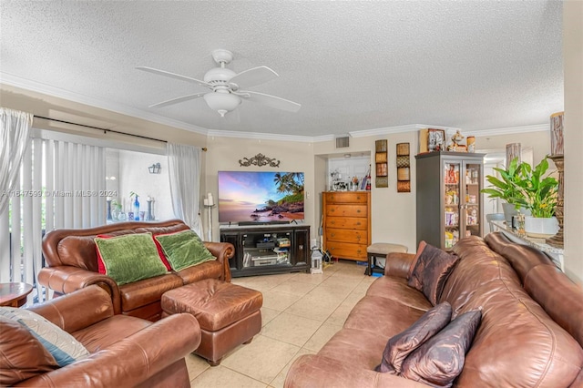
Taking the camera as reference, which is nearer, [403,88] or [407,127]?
[403,88]

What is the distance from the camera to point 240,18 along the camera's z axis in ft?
5.29

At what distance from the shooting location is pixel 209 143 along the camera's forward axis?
4.52m

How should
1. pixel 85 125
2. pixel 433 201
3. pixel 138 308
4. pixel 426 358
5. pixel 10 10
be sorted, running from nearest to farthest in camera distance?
pixel 426 358 < pixel 10 10 < pixel 138 308 < pixel 85 125 < pixel 433 201

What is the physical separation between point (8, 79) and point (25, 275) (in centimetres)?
181

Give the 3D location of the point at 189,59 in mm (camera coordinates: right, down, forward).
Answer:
(-812, -1065, 2105)

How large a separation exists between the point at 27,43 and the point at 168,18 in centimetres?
115

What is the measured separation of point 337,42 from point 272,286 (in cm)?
305

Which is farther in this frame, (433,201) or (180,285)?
(433,201)

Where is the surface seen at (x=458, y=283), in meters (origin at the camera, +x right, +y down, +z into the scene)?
(1.08, 0.58, 1.72)

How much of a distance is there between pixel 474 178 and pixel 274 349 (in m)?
3.79

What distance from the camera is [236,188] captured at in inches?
169

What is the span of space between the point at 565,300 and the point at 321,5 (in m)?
1.76

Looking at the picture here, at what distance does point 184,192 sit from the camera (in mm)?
3947

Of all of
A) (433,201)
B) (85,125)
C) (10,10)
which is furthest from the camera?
(433,201)

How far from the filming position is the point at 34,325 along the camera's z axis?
1.19 meters

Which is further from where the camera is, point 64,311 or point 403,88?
point 403,88

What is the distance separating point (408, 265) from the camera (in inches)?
102

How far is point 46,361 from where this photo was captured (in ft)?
3.24

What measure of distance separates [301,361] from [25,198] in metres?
3.01

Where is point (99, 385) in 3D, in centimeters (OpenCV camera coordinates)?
(-70, 70, 97)

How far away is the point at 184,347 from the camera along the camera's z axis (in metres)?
1.33

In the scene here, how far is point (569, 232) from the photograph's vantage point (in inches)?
49.4
